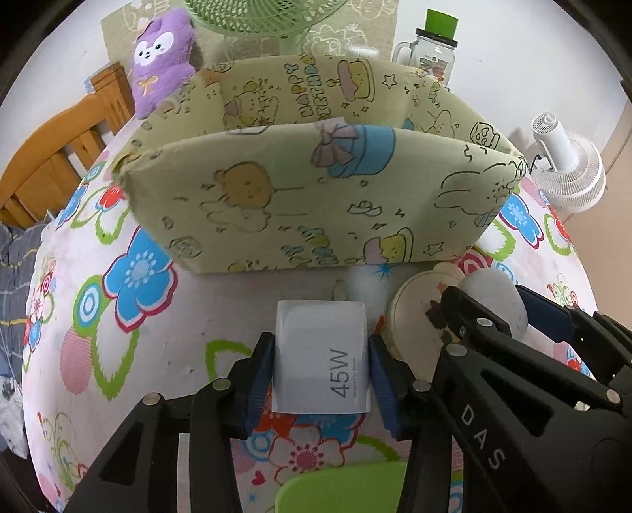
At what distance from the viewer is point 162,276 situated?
0.153 meters

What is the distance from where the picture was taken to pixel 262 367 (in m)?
0.086

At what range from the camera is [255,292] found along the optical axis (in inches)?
5.91

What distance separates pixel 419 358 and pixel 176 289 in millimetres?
164

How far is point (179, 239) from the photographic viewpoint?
10.9cm

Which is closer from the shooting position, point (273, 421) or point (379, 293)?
point (273, 421)

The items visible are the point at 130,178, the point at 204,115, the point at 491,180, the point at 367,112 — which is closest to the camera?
the point at 130,178

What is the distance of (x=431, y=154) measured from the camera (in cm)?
7.5

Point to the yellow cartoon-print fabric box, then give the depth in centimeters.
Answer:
(316, 197), 9.3 centimeters

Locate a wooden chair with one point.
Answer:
[59, 141]

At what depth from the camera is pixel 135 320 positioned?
0.447 ft

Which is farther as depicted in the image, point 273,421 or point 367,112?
point 367,112

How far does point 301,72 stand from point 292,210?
0.151 meters

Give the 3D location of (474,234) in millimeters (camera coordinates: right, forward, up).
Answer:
(97, 128, 26)

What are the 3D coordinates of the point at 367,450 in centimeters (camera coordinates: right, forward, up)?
(2.7, 10.9, -9.8)

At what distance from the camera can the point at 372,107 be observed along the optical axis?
0.180 metres

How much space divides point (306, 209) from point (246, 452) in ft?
0.435

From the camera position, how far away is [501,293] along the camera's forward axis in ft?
0.356
